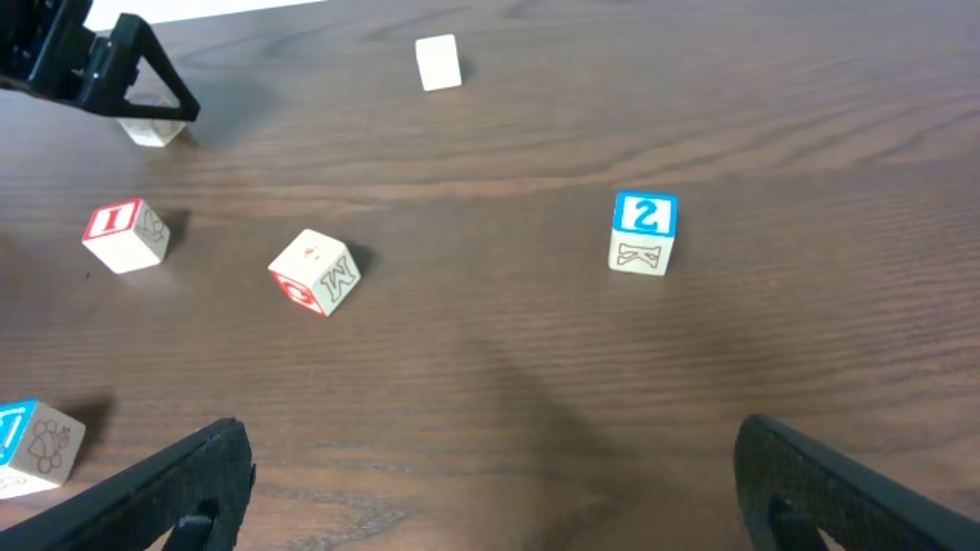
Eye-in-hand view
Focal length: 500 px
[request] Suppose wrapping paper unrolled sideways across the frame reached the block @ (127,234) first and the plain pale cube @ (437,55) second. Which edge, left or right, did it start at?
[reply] left
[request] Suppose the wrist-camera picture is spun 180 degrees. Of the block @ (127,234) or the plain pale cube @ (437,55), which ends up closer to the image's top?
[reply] the block
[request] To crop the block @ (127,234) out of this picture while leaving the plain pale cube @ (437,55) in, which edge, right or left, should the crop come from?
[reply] left
